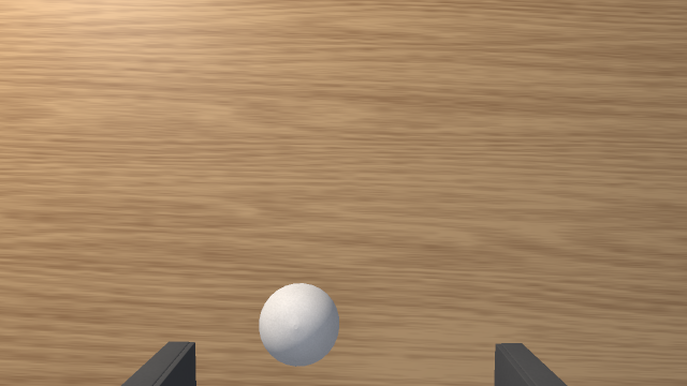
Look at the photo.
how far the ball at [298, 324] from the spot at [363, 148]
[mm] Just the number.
109
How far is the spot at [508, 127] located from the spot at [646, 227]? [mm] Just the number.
95
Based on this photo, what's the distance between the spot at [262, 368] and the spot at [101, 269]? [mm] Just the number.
104
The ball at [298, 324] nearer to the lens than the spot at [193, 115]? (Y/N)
Y
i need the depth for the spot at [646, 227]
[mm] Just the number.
263
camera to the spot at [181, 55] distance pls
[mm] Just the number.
284
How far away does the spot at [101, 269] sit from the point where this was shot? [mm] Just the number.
258
